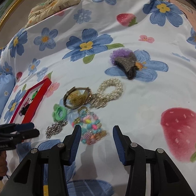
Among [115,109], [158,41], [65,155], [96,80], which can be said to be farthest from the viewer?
[158,41]

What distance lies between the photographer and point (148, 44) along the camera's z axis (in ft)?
1.004

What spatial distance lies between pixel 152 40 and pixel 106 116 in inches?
16.63

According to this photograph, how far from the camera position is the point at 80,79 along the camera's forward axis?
0.933 ft

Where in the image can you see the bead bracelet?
(92,128)

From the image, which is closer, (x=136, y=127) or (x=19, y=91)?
(x=136, y=127)

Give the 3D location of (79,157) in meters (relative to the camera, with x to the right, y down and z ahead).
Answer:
(-0.027, 0.089, 0.116)

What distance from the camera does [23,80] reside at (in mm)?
560

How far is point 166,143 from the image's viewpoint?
9.5cm

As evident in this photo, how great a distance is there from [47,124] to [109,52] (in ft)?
1.100

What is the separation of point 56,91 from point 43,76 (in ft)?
0.861

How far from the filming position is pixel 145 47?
29.6 cm

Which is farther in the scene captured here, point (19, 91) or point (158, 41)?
point (19, 91)

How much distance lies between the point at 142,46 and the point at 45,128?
17.36 inches

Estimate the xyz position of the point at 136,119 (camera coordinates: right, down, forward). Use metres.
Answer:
(0.065, 0.035, 0.143)

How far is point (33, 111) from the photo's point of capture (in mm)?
265

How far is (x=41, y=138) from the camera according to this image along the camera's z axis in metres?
0.183

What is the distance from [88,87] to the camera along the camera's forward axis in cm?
24.6
